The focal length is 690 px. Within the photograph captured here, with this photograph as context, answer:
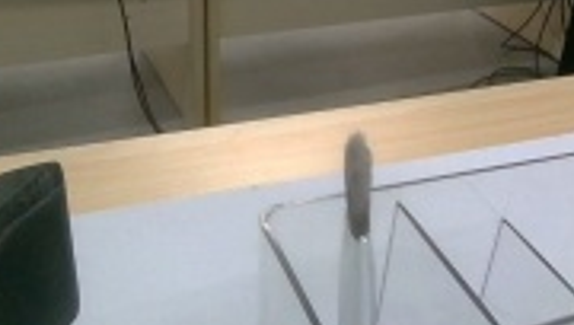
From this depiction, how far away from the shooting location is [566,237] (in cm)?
23.1

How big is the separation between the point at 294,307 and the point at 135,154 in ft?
0.925

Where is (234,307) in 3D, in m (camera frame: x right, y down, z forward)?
(-0.022, 0.061, 0.297)

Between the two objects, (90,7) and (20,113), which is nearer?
(90,7)

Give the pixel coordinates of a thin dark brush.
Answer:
(358, 224)

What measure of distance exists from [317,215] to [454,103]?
13.19 inches

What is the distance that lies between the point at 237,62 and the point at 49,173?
5.722 ft

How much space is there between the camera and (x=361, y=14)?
1659 millimetres

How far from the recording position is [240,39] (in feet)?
6.021

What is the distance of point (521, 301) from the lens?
0.218m

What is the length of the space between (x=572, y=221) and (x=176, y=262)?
0.566 ft

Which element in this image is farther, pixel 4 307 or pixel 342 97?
pixel 342 97

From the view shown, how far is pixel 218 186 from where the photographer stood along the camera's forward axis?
0.404m

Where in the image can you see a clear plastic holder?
(540,288)

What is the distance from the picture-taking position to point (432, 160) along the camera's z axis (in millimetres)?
400

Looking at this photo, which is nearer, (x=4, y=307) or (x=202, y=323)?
(x=4, y=307)

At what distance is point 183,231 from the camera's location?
1.102ft

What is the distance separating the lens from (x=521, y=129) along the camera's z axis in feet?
1.555

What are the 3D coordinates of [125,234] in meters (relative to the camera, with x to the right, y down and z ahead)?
(-0.076, 0.034, 0.333)
